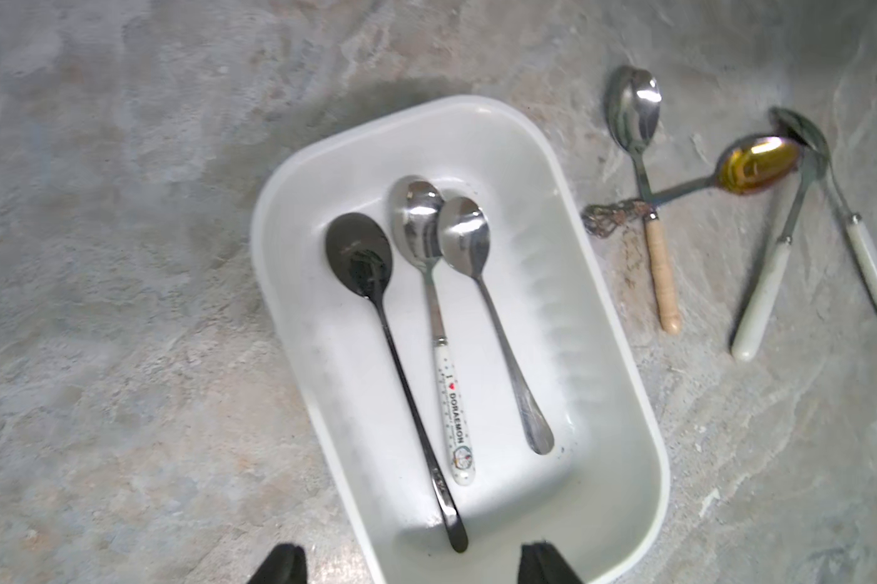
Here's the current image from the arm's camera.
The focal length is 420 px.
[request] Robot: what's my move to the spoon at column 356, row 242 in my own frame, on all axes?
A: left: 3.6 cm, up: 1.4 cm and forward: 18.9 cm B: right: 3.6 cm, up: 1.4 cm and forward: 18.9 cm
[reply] A: left: 3.6 cm, up: 1.4 cm and forward: 18.9 cm
